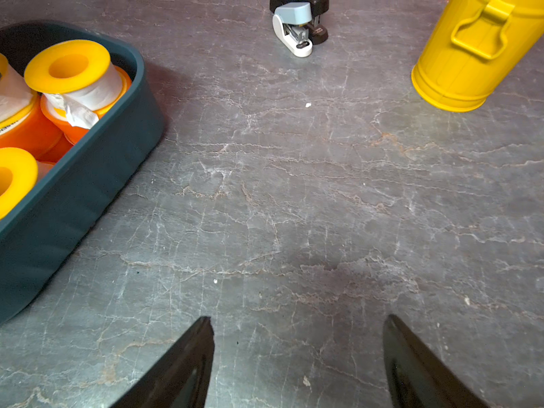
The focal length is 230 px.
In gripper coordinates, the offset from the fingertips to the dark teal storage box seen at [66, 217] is 17.1 centimeters to the left, 0.1 centimeters up and 8.3 centimeters forward.
